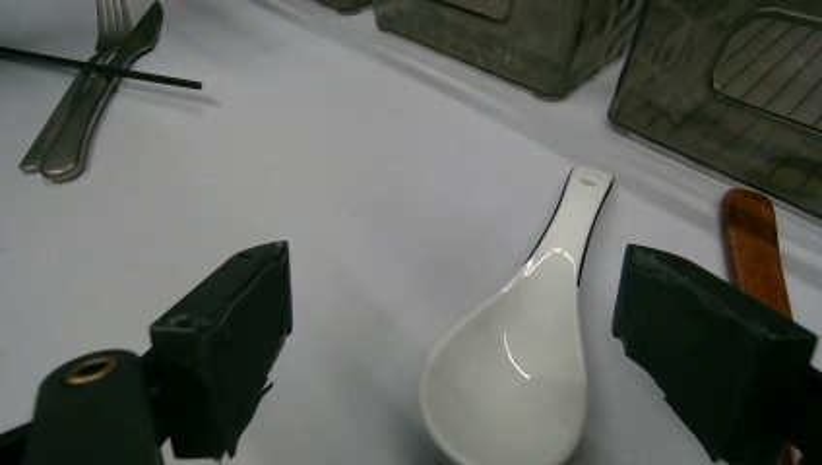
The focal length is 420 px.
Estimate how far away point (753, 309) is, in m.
0.07
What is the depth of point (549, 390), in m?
0.11
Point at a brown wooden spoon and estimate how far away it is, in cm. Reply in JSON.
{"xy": [755, 248], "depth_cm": 14.5}
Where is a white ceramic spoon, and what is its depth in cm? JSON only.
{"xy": [520, 357], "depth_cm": 12.0}
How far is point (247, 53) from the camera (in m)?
0.28
